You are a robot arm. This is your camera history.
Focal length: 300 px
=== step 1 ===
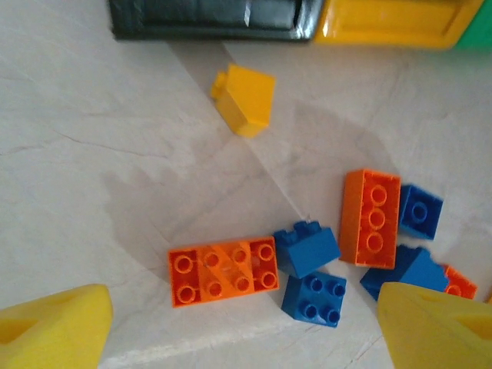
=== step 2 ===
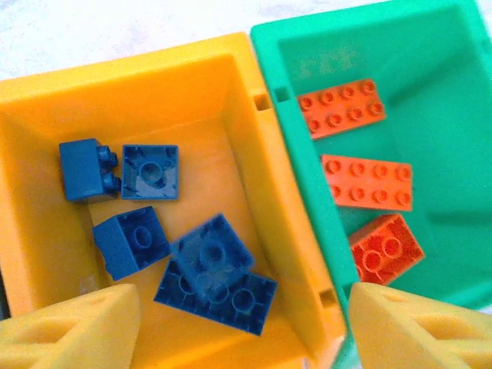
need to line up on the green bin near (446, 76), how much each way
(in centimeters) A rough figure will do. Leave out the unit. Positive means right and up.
+12, +5
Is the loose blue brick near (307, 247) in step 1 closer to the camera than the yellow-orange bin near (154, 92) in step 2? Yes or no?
No.
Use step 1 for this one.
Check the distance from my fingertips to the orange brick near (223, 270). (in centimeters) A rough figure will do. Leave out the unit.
8
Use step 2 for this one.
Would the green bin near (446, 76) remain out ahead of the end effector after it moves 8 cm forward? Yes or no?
Yes.
